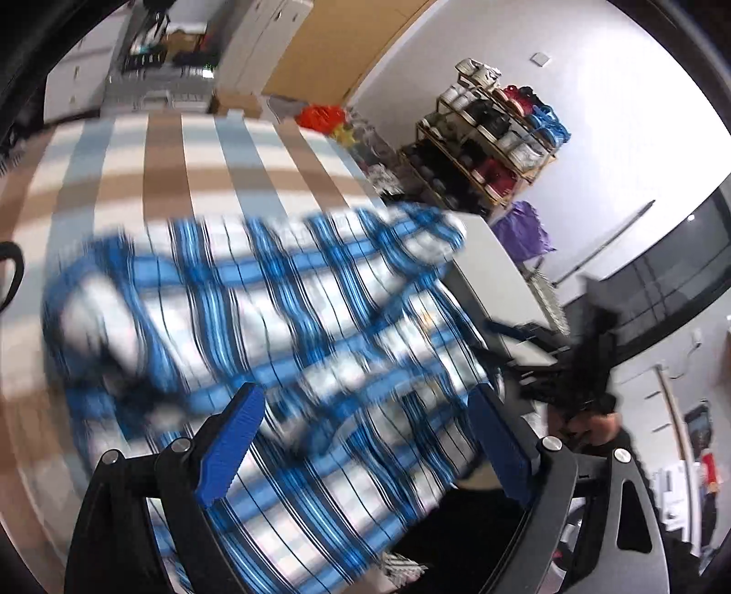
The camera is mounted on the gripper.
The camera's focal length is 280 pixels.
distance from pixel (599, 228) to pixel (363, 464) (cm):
163
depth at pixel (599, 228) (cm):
108
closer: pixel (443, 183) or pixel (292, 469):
pixel (292, 469)
